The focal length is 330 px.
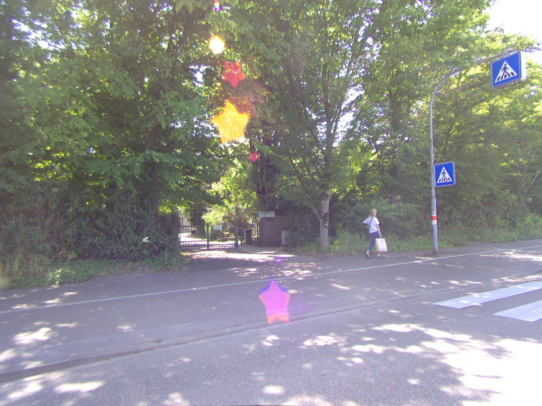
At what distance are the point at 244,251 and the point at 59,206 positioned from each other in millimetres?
6637

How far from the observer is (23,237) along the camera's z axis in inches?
321

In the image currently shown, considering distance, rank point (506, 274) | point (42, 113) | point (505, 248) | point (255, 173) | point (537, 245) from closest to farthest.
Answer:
point (42, 113)
point (506, 274)
point (505, 248)
point (537, 245)
point (255, 173)

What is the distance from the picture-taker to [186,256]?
11596 millimetres

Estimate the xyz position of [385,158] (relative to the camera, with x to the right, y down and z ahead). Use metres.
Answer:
(5.26, -1.96, 15.47)

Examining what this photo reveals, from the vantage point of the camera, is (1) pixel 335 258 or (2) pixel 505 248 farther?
(2) pixel 505 248

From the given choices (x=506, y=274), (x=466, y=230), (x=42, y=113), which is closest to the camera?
(x=42, y=113)

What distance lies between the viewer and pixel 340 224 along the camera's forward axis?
16041 millimetres

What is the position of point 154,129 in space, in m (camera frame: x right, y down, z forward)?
(-3.41, -2.06, 9.69)

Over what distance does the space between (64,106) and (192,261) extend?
515cm

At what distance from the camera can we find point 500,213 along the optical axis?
66.4ft

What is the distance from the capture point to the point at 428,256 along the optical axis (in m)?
10.9

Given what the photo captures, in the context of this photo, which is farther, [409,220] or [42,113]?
[409,220]

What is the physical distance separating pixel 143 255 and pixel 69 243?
79.3 inches

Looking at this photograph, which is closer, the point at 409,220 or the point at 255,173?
the point at 409,220

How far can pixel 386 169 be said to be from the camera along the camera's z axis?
622 inches

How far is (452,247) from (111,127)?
13.2m

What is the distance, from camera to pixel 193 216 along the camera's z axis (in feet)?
142

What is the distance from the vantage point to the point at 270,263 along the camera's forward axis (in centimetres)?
994

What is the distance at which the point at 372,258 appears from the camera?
10539mm

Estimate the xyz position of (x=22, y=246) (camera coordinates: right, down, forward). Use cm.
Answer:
(-620, 104, 822)

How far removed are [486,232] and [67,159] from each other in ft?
60.3

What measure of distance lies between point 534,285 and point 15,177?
11.8 meters
